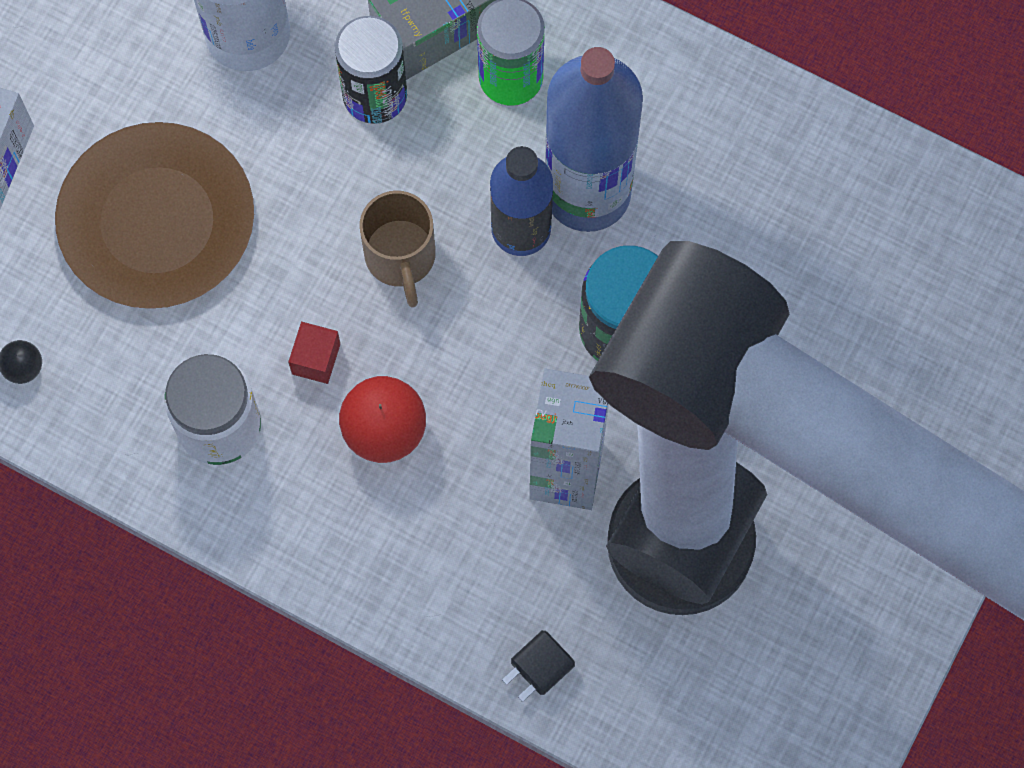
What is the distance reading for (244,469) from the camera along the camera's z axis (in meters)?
2.404

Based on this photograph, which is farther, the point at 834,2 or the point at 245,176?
the point at 834,2

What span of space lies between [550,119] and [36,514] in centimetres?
125.7

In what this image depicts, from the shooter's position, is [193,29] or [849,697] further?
[193,29]

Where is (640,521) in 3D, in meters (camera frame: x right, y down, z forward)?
(0.117, 0.125, 2.247)

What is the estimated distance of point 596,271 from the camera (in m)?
2.327

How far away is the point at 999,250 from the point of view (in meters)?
2.470

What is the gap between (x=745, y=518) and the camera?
89.18 inches

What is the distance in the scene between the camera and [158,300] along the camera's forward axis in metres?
2.436

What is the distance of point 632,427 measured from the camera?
2.416 meters

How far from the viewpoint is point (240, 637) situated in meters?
3.210

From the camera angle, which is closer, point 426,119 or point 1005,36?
point 426,119

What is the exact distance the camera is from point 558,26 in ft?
8.339

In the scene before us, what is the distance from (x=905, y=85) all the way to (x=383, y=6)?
1.183 m

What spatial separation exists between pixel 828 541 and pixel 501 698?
35.0 centimetres

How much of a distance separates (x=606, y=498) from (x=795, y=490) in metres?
0.184

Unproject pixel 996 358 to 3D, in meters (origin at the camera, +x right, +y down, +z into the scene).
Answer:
(0.478, -0.025, 2.437)

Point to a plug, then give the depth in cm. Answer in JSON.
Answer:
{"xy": [540, 664], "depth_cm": 232.7}

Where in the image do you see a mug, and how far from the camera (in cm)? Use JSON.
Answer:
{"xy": [398, 240], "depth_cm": 246.9}
